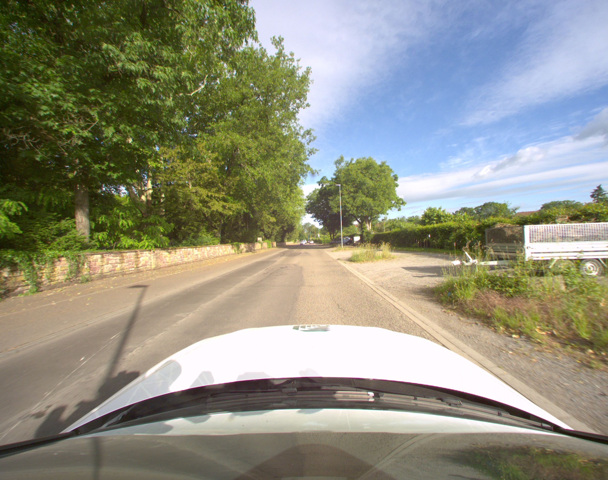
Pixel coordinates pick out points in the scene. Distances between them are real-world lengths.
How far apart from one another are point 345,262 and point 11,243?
14520 millimetres

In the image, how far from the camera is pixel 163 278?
31.9 ft

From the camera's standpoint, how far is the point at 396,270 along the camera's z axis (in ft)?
31.2

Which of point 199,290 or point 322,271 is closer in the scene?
point 199,290

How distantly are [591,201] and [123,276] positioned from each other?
62.1 ft

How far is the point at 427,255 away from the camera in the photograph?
14.8 meters

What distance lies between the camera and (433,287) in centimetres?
587

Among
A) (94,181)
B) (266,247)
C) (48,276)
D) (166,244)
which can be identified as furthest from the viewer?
(266,247)

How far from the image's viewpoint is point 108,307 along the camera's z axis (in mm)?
5369

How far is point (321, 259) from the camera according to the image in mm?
17394

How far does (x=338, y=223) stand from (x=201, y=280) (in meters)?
46.8

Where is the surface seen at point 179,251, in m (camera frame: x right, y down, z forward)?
(-8.86, 0.86, 15.69)

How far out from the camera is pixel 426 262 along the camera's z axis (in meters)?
11.3

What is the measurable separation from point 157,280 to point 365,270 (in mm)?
8797

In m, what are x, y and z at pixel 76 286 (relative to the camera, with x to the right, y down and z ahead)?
(-8.60, 1.74, 8.43)

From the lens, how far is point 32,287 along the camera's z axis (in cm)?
732

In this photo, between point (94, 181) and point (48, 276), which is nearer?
point (48, 276)

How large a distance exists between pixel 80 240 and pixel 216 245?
12.7 meters

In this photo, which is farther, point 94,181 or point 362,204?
point 362,204

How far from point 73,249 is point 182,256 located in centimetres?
707

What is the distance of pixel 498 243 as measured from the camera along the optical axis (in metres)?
7.06

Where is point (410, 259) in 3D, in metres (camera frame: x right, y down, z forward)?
(5.97, 1.18, 13.23)

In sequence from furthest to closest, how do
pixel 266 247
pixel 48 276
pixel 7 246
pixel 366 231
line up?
pixel 266 247, pixel 366 231, pixel 7 246, pixel 48 276
